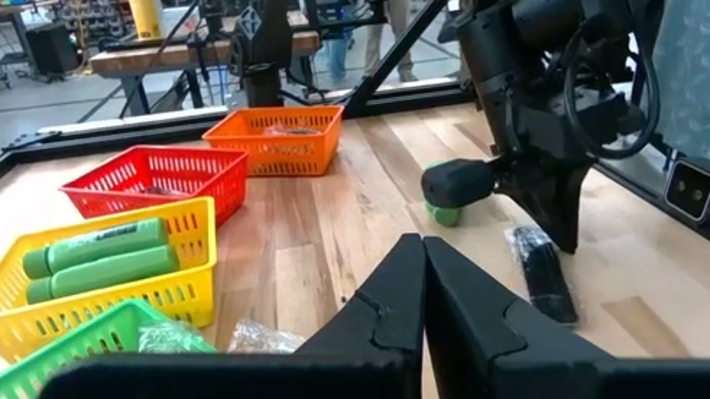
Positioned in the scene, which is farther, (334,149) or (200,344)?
(334,149)

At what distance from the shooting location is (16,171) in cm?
82.9

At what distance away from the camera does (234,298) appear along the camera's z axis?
0.444m

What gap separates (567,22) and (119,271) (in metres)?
0.406

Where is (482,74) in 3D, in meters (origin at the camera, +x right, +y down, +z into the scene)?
(0.101, -0.099, 0.363)

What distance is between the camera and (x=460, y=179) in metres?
0.381

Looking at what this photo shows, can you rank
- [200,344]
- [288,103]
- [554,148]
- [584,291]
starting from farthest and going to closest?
1. [288,103]
2. [584,291]
3. [554,148]
4. [200,344]

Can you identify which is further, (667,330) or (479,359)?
(667,330)

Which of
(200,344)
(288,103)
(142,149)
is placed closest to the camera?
(200,344)

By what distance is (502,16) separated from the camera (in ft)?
1.130

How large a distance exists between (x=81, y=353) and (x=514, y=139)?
344mm

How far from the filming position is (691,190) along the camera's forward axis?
442mm

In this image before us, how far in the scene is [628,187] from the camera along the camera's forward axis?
21.11 inches

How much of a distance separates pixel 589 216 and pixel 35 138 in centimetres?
96.0

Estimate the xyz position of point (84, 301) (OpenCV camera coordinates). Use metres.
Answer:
(-0.203, 0.076, 0.364)

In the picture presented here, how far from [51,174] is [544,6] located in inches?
31.46

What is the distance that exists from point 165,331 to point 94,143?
715mm

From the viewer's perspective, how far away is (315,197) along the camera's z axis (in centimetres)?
61.1

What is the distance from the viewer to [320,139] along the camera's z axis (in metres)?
0.639

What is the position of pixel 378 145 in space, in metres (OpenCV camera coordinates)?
(0.039, -0.088, 0.754)

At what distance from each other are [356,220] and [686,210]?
345mm

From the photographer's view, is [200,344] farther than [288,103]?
No

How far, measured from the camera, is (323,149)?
0.647m
